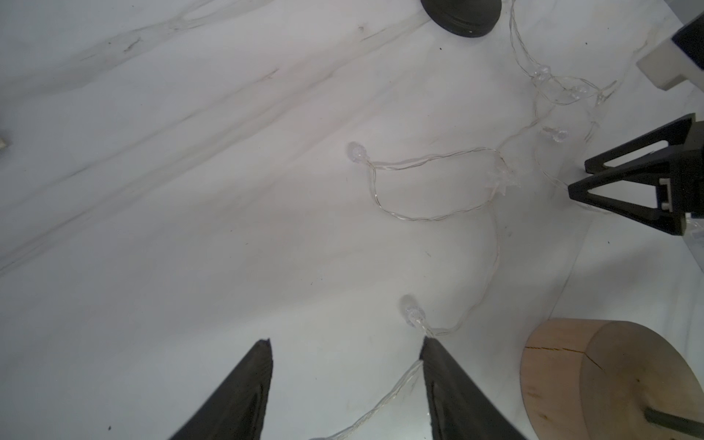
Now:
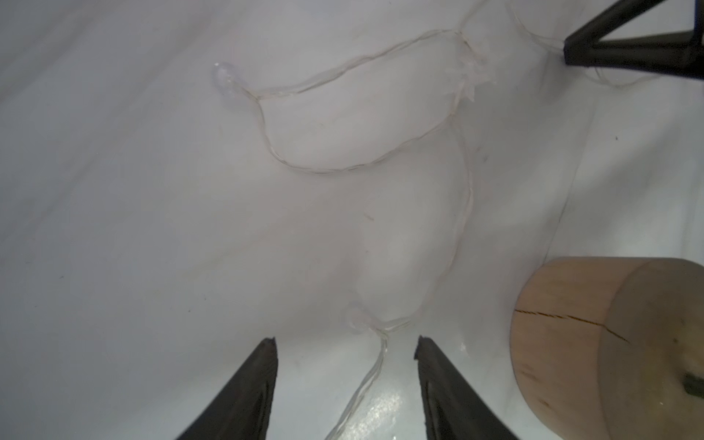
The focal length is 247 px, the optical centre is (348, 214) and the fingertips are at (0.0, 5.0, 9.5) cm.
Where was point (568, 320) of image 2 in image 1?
[562, 351]
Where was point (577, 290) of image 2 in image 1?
[570, 333]
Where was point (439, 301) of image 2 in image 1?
[470, 325]
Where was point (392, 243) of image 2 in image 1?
[442, 275]
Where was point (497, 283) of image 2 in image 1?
[513, 323]
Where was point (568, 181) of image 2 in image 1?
[570, 265]
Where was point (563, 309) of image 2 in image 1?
[559, 344]
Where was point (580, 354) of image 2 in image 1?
[569, 372]
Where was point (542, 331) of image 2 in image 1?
[544, 359]
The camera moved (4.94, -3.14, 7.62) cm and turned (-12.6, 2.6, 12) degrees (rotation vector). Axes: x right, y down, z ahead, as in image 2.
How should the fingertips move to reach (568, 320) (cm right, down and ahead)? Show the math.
Same point in image 1: (562, 351)
Lens distortion: small
Corrected for the turn = (562, 351) rotated by (12.6, -2.6, -12) degrees = (545, 244)
Parallax in y = 244 − 320 = -76 px
Pixels from centre = 244 − 214 = 30 px
Depth = (focal length × move down − pixels from centre × move ahead) / parallax = (247 × (-3.14) − 30 × 7.62) / (-76) = (-775.58 − 228.6) / (-76) = -1004.18 / (-76) = 13.2 cm
Right of the camera ≈ 11.8 cm
Down from the camera ≈ 5.3 cm
Offset = (right, down, depth) − fingertips = (11.8, 5.3, 13.2) − (0.0, 5.0, 9.5) = (11.8, 0.3, 3.7) cm
Would closing now pinch that exact spot? no
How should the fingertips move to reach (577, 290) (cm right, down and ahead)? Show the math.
Same point in image 1: (570, 333)
Lens distortion: small, but non-square pixels can throw off triangulation
Depth by eye ≈ 12.8 cm
Right of the camera ≈ 11.9 cm
Down from the camera ≈ 3.7 cm
Offset = (right, down, depth) − fingertips = (11.9, 3.7, 12.8) − (0.0, 5.0, 9.5) = (11.9, -1.3, 3.3) cm
Would closing now pinch that exact spot? no
